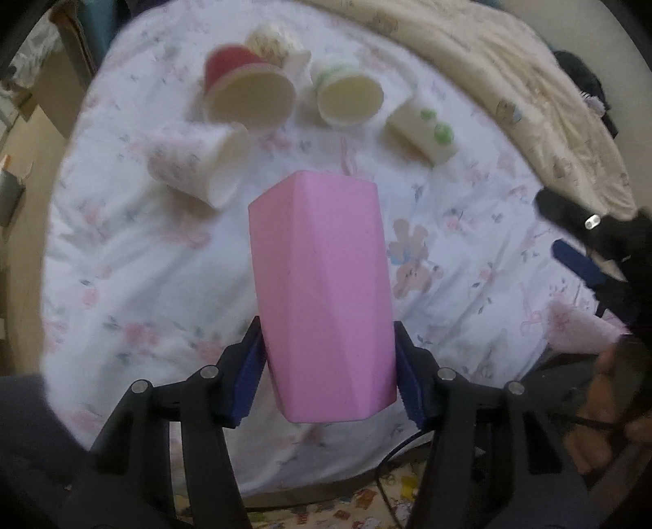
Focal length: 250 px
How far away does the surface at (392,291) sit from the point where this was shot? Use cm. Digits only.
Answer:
21.1
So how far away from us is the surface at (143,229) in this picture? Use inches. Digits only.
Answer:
7.0
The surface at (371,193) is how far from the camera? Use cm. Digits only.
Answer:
9.7
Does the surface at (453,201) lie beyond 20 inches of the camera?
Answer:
Nope.
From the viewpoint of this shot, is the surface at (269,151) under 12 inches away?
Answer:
Yep.
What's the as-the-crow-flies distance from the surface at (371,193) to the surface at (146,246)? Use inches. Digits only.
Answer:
7.5
